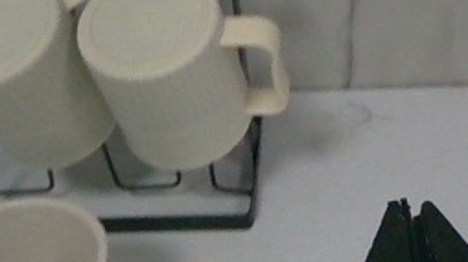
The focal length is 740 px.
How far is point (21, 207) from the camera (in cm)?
36.1
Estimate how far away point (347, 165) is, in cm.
51.3
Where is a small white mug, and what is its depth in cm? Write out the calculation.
Location: (159, 43)
Opposite edges: (105, 101), (261, 18)
Size in pixels = sqrt((261 - 105)^2 + (101 - 18)^2) = 177 px
Actual size: about 9.2 cm
Distance from the camera = focal length * actual size / size in pixels = 740 * 9.2 / 177 = 38.5 cm
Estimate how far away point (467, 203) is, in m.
0.48
